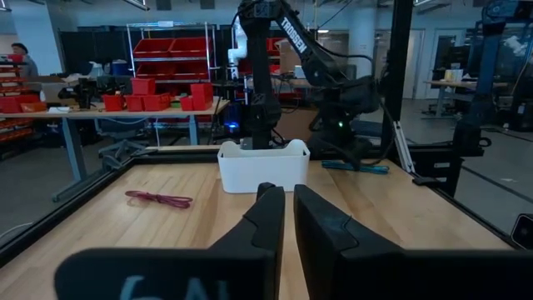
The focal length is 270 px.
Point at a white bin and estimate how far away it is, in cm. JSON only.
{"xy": [275, 166], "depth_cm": 55.3}
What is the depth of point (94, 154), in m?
3.408
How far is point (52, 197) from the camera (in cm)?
242.9
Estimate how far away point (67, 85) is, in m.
2.709
